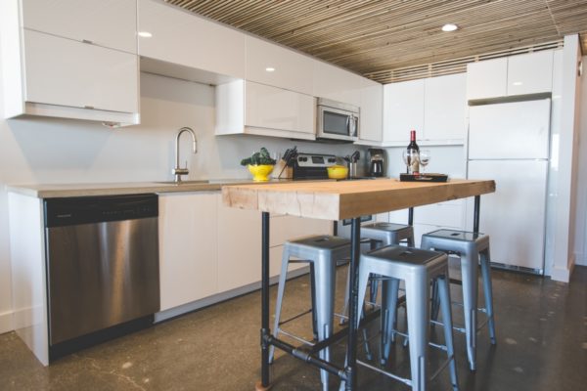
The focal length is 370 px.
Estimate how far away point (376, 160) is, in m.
4.87
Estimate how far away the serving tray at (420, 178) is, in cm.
200.7
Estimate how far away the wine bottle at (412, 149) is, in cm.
216.4
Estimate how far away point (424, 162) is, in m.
2.16
